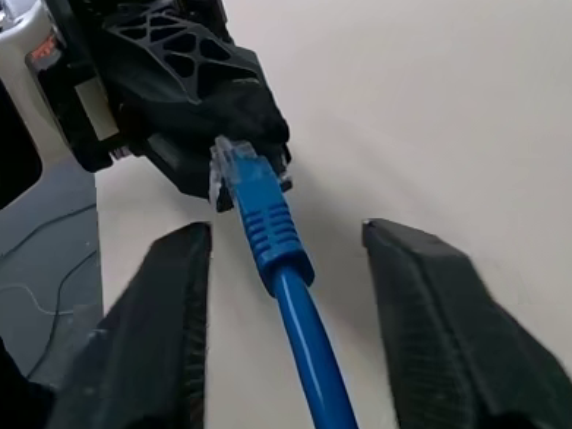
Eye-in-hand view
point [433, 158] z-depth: 25.6 centimeters
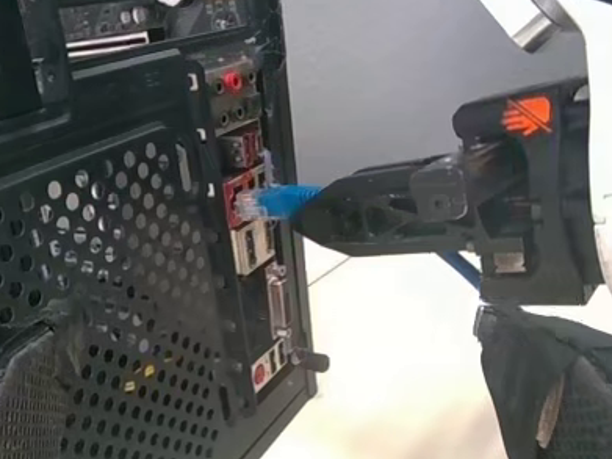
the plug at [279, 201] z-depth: 24.7 centimeters
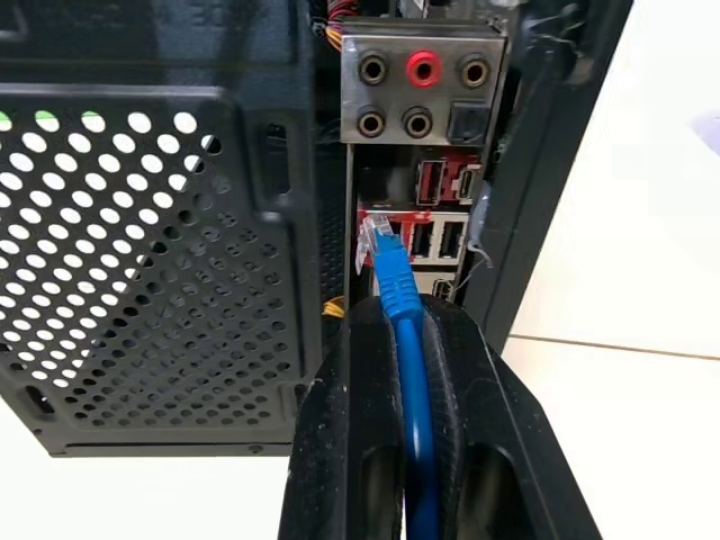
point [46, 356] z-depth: 15.6 centimeters
